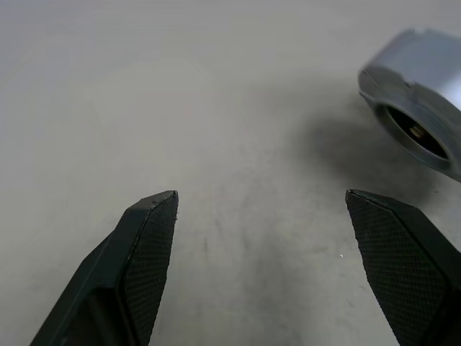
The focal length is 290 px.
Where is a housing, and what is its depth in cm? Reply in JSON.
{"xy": [414, 89], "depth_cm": 11.8}
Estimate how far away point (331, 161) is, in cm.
18.6
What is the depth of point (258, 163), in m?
0.191
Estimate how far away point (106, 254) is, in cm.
6.3
